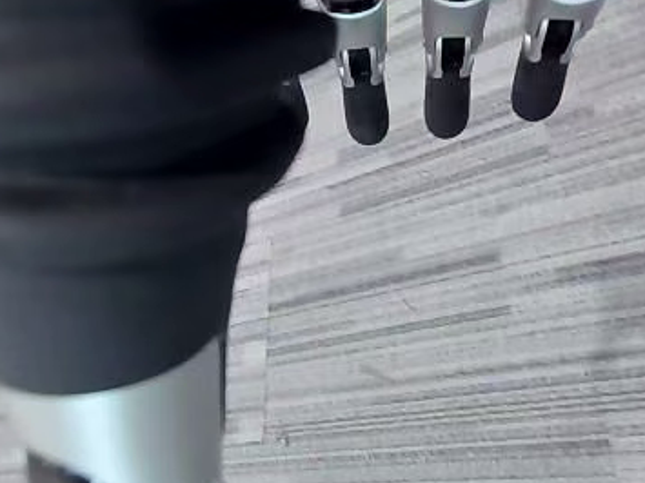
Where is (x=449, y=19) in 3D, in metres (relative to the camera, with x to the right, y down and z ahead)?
(0.034, -0.059, 0.147)

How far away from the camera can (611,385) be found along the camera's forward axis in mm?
555

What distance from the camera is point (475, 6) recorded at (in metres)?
0.142

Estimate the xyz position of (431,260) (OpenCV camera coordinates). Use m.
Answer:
(0.131, 0.023, 0.679)

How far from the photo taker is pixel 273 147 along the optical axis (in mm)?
67

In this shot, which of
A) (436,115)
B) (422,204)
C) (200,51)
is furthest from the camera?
(422,204)

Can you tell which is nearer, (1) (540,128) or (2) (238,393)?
(1) (540,128)

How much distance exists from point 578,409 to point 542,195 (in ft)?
0.749

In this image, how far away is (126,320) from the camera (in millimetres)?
62

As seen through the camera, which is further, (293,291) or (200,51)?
(293,291)

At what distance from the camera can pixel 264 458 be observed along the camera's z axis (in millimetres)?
745

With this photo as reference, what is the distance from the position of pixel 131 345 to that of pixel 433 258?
2.078 ft

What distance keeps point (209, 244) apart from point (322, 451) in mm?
686

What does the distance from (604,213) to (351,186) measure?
31.7cm

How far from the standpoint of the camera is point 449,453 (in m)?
0.620

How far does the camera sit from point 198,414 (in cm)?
7.4

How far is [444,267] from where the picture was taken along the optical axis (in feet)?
2.192

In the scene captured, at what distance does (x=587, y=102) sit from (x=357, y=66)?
55.5 cm

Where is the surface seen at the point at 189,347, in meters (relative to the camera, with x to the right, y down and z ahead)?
(-0.015, 0.012, 0.069)

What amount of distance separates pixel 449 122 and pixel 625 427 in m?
0.480

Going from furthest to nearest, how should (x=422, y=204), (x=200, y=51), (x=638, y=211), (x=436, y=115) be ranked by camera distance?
1. (x=422, y=204)
2. (x=638, y=211)
3. (x=436, y=115)
4. (x=200, y=51)

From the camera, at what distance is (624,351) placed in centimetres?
55.6

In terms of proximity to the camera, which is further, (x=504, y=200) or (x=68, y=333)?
(x=504, y=200)
